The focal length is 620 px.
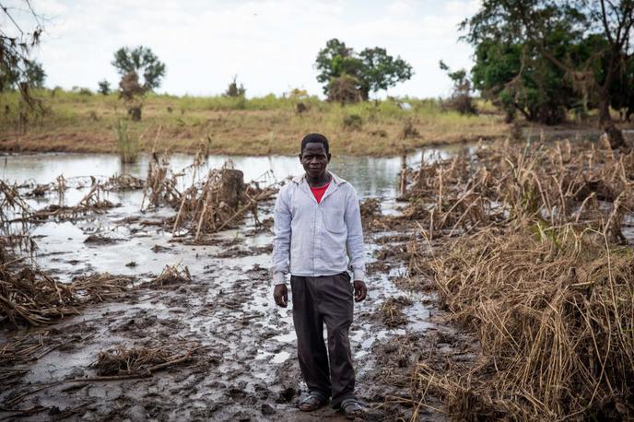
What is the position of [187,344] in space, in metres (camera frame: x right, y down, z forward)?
(-0.91, 0.94, 4.35)

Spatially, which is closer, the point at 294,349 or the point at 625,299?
the point at 625,299

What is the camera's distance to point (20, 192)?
510 inches

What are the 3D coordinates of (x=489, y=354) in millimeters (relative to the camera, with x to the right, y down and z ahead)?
(1092, 905, 3906)

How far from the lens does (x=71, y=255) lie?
7.36 metres

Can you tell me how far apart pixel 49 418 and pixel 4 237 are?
4.09 meters

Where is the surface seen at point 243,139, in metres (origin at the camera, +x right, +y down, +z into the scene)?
(-2.79, -2.72, 23.58)

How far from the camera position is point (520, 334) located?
151 inches

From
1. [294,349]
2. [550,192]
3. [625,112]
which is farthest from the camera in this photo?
[625,112]

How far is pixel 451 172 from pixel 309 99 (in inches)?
821

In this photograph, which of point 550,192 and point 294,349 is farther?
point 550,192

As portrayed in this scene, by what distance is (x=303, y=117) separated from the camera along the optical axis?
2723 centimetres

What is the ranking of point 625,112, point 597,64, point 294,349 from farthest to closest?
1. point 625,112
2. point 597,64
3. point 294,349

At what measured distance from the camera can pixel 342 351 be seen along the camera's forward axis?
10.8 ft

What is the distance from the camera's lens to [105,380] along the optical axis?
3.76 metres

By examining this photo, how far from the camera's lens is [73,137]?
2397cm

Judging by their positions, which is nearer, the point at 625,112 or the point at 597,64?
the point at 597,64

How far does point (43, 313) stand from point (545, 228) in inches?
173

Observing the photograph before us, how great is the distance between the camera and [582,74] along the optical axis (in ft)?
64.0

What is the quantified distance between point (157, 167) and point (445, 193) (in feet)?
16.5

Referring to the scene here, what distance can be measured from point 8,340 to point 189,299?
1.51 metres

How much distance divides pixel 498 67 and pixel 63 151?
2010 centimetres

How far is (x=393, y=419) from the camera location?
3250mm
